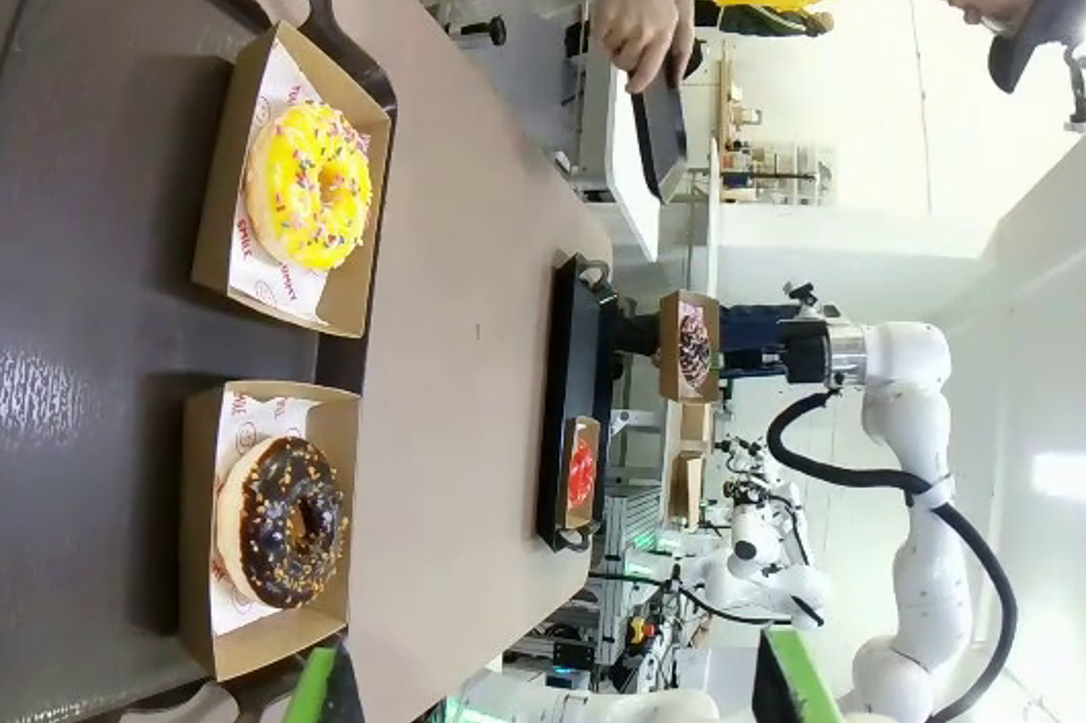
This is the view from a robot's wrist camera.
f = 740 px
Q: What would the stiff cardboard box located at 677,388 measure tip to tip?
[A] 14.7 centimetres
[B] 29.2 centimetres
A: A
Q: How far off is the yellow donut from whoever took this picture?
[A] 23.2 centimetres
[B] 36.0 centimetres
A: B
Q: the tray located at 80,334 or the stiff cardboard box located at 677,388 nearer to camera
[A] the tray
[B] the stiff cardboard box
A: A
